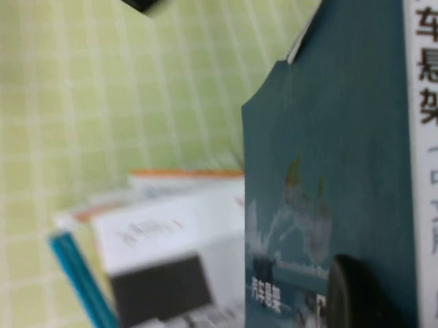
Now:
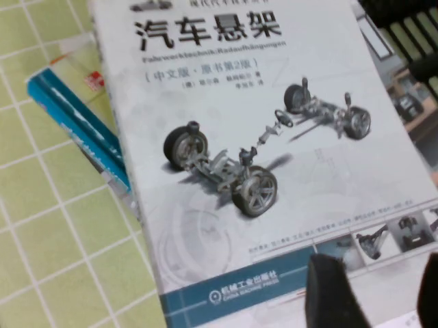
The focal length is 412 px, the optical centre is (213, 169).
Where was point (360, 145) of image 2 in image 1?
out of view
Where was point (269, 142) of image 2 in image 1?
out of view
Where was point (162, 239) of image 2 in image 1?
out of view
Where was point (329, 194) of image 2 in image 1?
out of view
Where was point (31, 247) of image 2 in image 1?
out of view
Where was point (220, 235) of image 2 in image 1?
out of view
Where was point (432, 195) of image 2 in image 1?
out of view
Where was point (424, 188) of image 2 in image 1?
out of view
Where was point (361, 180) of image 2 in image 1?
out of view
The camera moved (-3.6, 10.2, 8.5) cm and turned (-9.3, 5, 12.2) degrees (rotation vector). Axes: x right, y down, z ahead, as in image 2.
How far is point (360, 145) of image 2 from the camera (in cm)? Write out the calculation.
In image 1: out of view, so can't triangulate
Estimated depth ≈ 27.7 cm
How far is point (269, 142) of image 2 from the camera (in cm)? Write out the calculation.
In image 1: out of view, so can't triangulate
Estimated depth ≈ 26.3 cm
